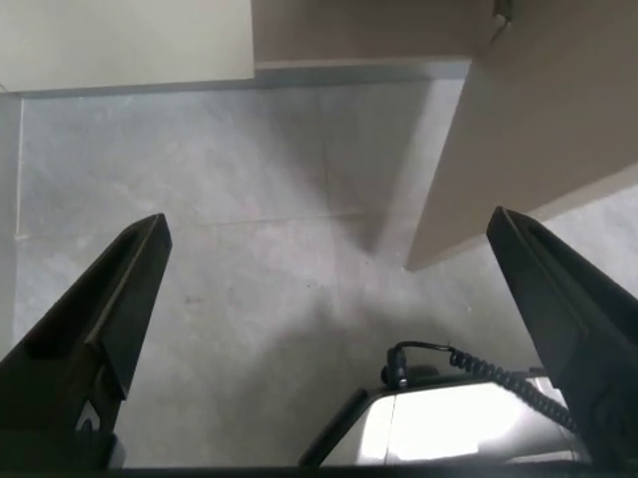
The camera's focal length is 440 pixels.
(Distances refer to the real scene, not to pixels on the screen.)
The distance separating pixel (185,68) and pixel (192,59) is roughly 2.6 cm.
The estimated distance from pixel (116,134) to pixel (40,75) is 17.1 cm.
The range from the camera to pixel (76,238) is 72.0 cm.
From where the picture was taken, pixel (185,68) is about 64.3 cm away.
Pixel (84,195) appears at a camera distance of 73.5 cm.
